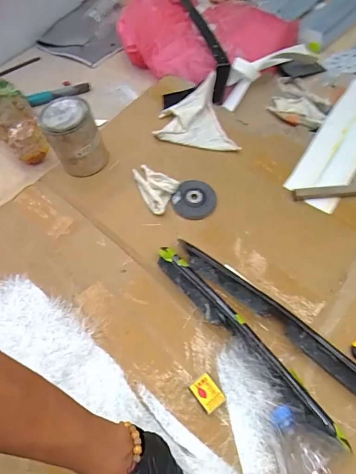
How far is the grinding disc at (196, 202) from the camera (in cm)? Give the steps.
Edge pixels: (171, 200), (217, 200)
True span ≈ 9.6 cm
Apparent span = 217 − 171 = 46 px
Focal length ≈ 340 px
Depth = focal length × true span ÷ apparent span = 340 × 9.6 ÷ 46 = 71.0 cm
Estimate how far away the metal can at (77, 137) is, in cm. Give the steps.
Edge pixels: (56, 99), (93, 174)
True span ≈ 17.8 cm
Apparent span = √((93 − 56)² + (174 − 99)²) = 84 px
Depth = focal length × true span ÷ apparent span = 340 × 17.8 ÷ 84 = 72.0 cm
